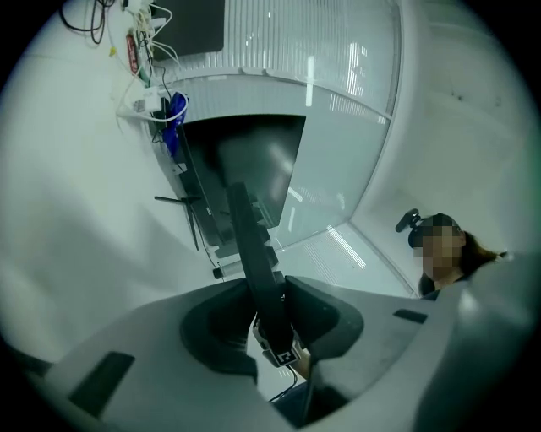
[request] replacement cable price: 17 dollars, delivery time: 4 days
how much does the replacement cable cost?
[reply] 17 dollars
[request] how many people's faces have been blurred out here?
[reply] just one
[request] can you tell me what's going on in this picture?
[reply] a fisheye view from a gripper holding a long dark object, with a black screen and tangled cables beyond it and someone in a dark cap off to the right.
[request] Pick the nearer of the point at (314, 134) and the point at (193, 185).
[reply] the point at (193, 185)
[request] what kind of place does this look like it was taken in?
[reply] a bright white indoor room
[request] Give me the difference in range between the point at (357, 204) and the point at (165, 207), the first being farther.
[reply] 1.039 m
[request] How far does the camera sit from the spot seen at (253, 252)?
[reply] 0.095 m
